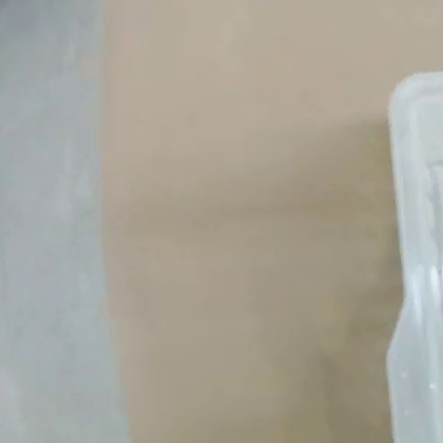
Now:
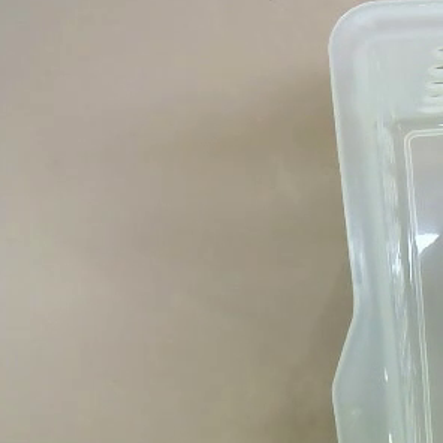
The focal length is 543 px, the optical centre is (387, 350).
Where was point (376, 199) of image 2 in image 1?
moved
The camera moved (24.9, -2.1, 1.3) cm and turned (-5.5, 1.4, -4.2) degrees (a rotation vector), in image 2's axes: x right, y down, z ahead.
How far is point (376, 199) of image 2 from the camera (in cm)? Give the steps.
In image 1: it moved, so can't triangulate
Depth by eye ≈ 10.3 cm
